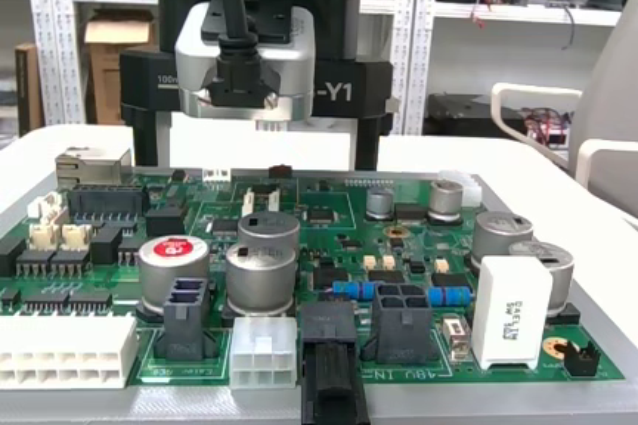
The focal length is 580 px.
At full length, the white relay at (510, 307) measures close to 2.9 cm.
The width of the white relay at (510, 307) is 1.8 cm.
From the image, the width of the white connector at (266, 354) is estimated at 1.5 cm.
